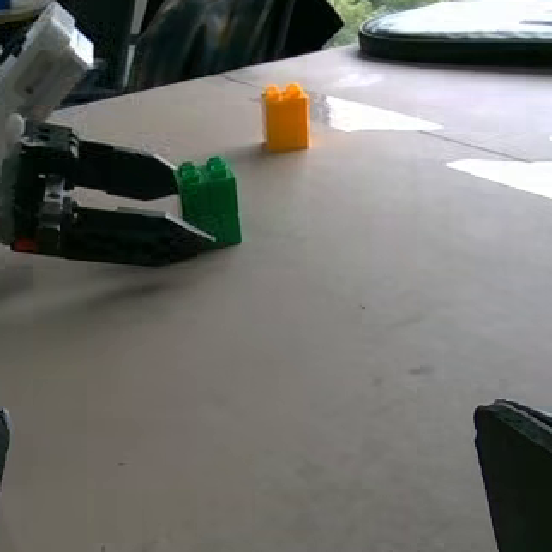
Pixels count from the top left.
Question: So how far away from us is the green cube near <211, 199> in this picture? Tell me briefly.
Answer: 0.361 m or so.

Question: Camera-to-yellow cube near <283, 117> range? Tell me briefly.
Answer: Roughly 0.499 m.

Question: For a two-finger grasp, how wide is the yellow cube near <283, 117>? Tell me briefly.
Answer: 0.034 m wide.

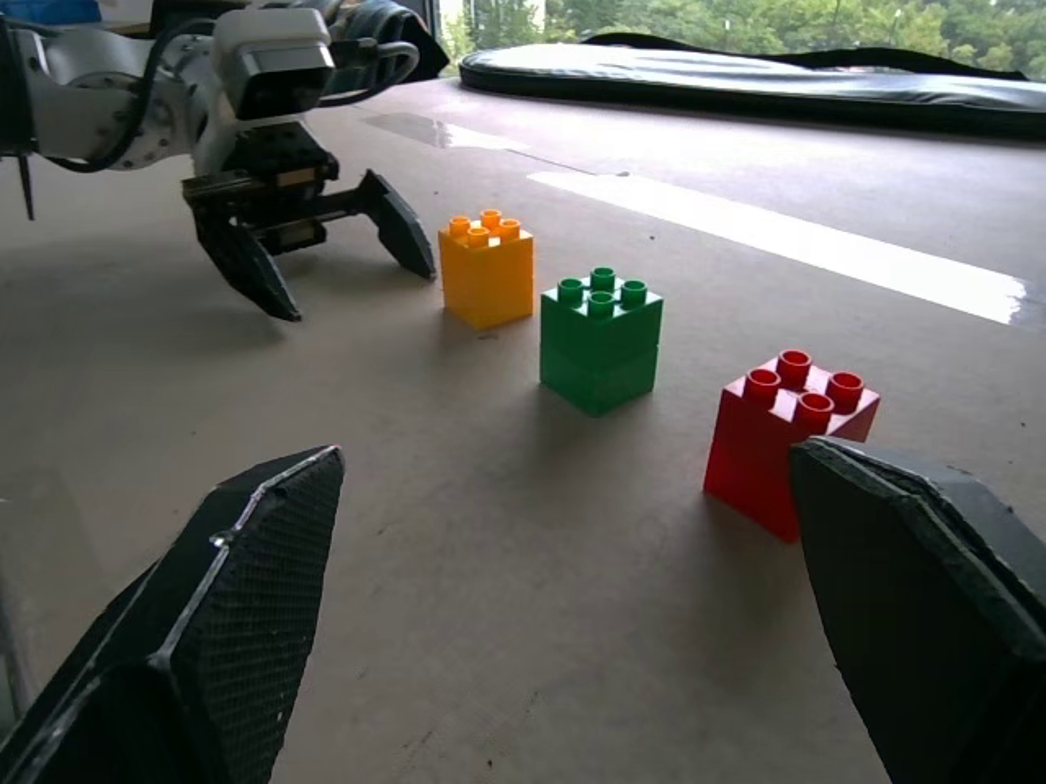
Question: So how far away from us is the yellow cube near <486, 271> in this picture? Tell me briefly.
Answer: 0.277 m or so.

Question: Camera-to-green cube near <600, 342> range? Tell me briefly.
Answer: Roughly 0.217 m.

